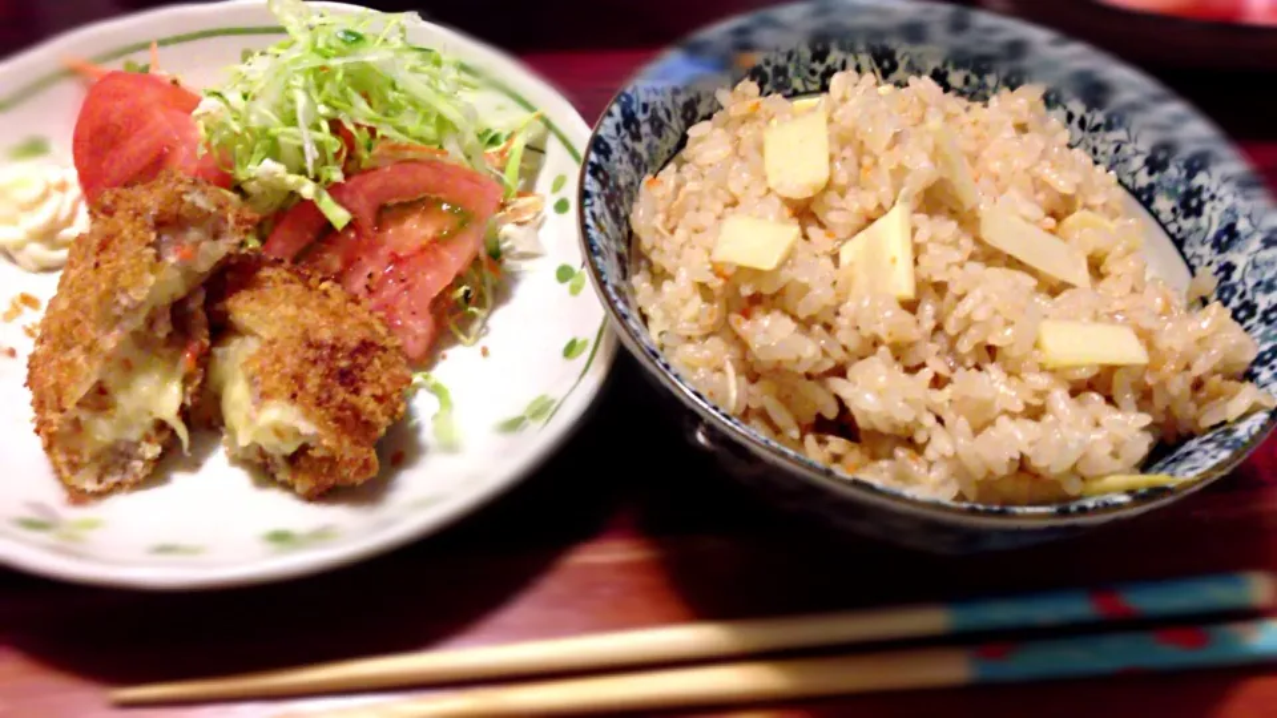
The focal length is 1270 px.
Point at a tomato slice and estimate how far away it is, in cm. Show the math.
Position in the image: (398, 239)
Edges: (268, 253), (499, 205)
Size in the image = sqrt((499 - 268)**2 + (253 - 205)**2) = 236 px
Physical size ~ 5.6 cm
Depth = focal length * physical size / size in the image = 1270 * 5.6 / 236 = 30.1 cm
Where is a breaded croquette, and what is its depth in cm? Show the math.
Position in the image: (131, 330)
Edges: (72, 492), (184, 178)
Size in the image = sqrt((184 - 72)**2 + (492 - 178)**2) = 333 px
Physical size ~ 6.8 cm
Depth = focal length * physical size / size in the image = 1270 * 6.8 / 333 = 25.9 cm
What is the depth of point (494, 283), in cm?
30.8
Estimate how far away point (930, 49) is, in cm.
29.4
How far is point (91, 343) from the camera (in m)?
0.255
